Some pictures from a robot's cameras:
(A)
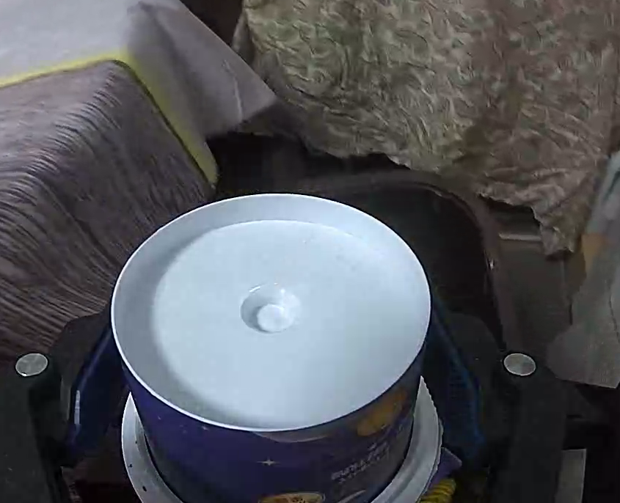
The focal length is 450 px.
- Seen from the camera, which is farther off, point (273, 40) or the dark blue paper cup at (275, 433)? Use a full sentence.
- Of point (273, 40) and the dark blue paper cup at (275, 433), the one farther from the camera is point (273, 40).
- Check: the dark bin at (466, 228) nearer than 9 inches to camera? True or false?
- False
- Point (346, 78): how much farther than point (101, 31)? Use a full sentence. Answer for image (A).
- The camera's distance to point (346, 78) is greater than its distance to point (101, 31) by 14.1 inches.
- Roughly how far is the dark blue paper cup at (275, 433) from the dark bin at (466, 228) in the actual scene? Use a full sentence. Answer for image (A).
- The straight-line distance between the dark blue paper cup at (275, 433) and the dark bin at (466, 228) is 10.5 inches.
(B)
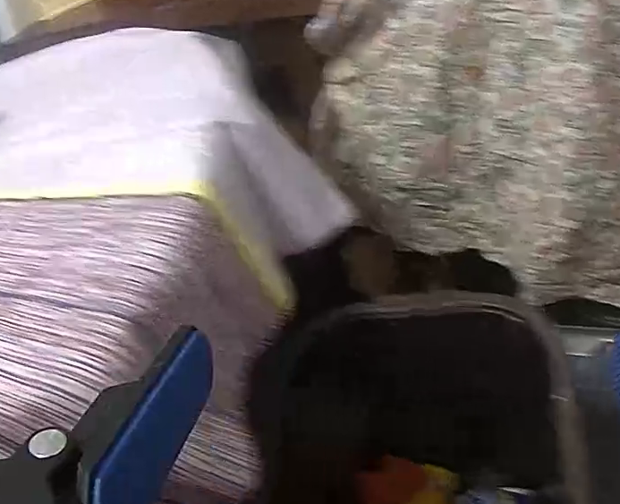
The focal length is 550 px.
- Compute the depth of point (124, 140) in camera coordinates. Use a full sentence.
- Point (124, 140) is at a depth of 14.5 inches.
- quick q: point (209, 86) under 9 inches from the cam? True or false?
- False
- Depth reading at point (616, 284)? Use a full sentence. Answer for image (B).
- The estimated depth of point (616, 284) from the camera is 26.5 inches.
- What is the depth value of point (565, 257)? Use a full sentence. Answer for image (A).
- The depth of point (565, 257) is 29.3 inches.
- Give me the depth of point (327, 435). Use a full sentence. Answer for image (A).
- From where the picture was taken, point (327, 435) is about 3.0 inches away.
